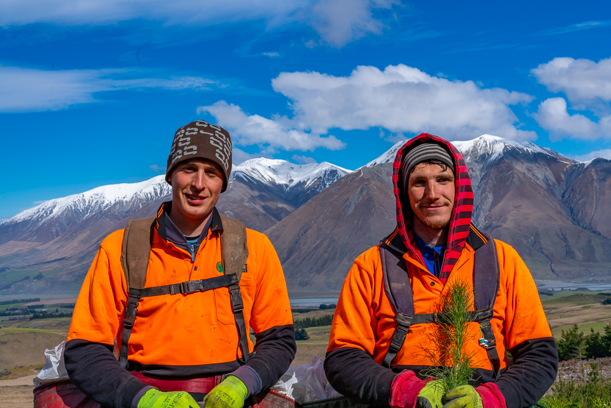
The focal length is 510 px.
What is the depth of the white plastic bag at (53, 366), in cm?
394.9
